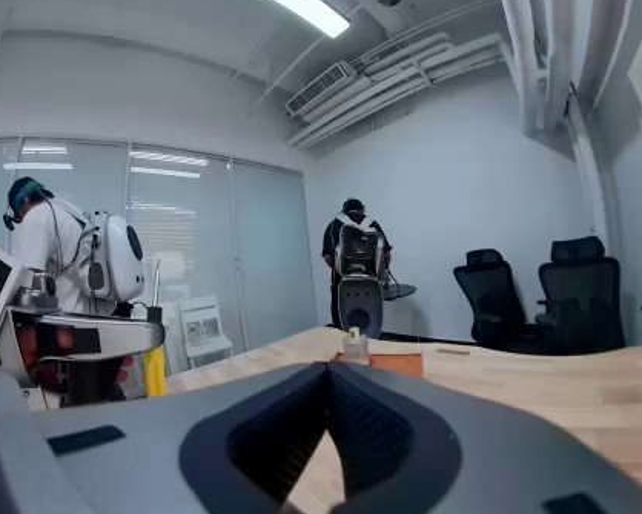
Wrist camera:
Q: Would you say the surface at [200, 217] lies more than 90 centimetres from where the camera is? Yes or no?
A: yes
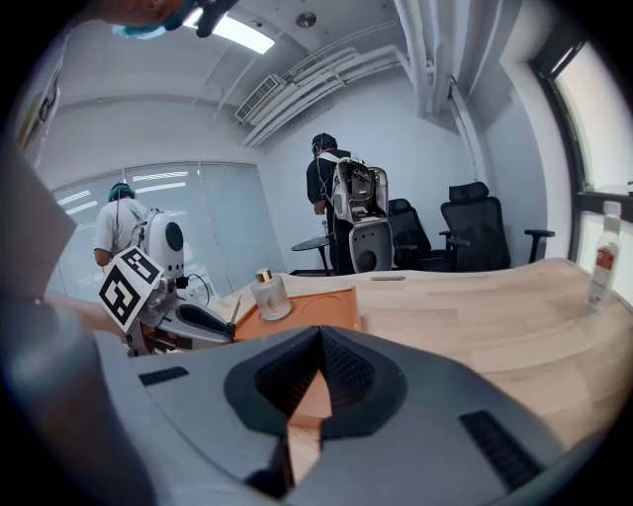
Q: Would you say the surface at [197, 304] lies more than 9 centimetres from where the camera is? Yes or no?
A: yes
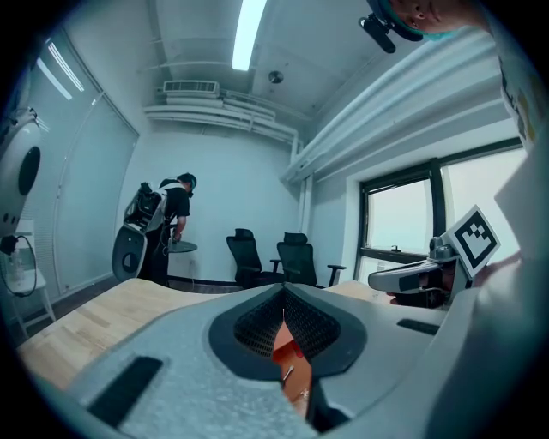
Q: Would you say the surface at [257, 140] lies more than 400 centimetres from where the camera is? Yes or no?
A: no
